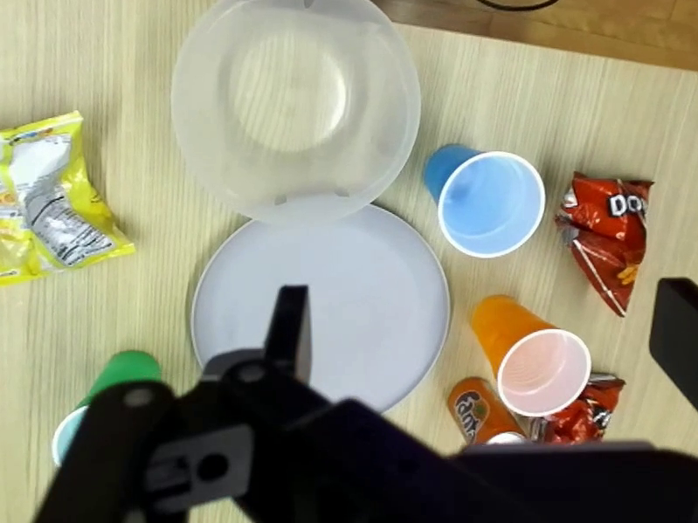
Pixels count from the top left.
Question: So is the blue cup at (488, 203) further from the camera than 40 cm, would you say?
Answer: Yes

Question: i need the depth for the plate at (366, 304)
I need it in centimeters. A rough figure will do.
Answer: The depth is 67 cm.

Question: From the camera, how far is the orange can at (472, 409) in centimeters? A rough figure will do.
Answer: 69 cm, roughly.

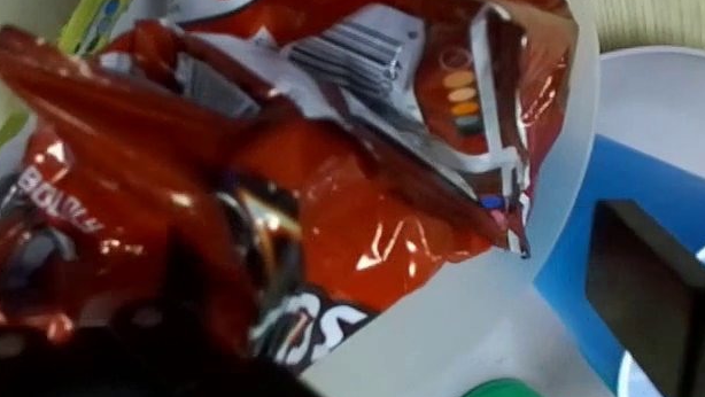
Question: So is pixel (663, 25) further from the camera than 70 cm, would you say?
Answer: No

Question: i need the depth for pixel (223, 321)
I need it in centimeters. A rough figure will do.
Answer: The depth is 13 cm.

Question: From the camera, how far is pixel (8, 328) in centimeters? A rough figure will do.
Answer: 11 cm, roughly.

